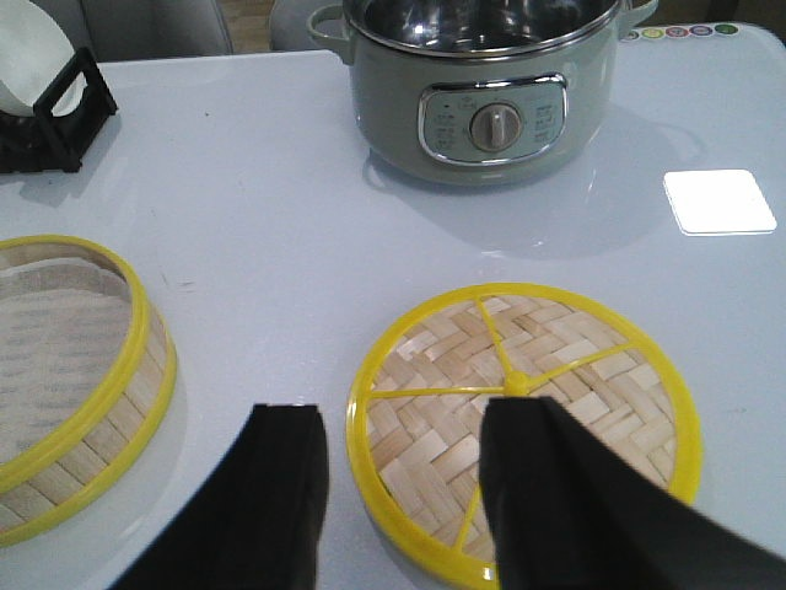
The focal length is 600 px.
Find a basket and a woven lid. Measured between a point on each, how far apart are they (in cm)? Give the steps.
Basket: pixel (89, 365), depth ~ 42.3 cm
Woven lid: pixel (473, 344), depth ~ 41.0 cm
Gap across the image ~ 26.6 cm
Depth gap = 42.3 - 41.0 = 1.3 cm
Distance = sqrt(gap across the image**2 + depth gap**2) = sqrt(26.6**2 + 1.3**2) = 26.6 cm
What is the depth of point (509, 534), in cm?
8.8
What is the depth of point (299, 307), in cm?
48.6
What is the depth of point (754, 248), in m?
0.489
